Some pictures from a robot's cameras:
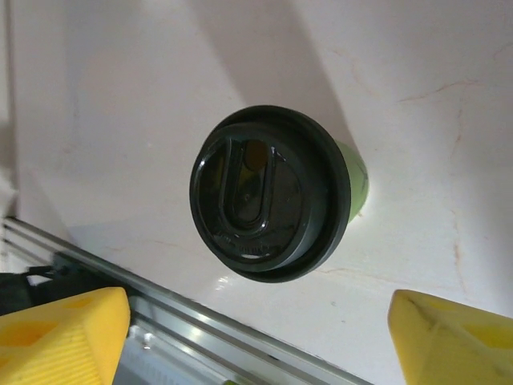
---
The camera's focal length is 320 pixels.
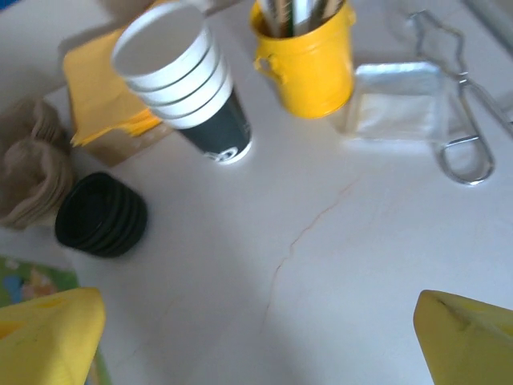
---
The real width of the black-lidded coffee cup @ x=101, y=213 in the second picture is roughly 9.9 centimetres.
